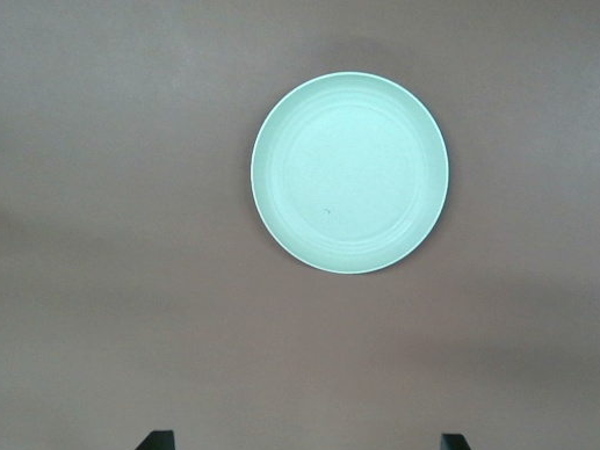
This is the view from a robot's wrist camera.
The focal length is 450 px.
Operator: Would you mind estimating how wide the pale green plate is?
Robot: 22.7 cm
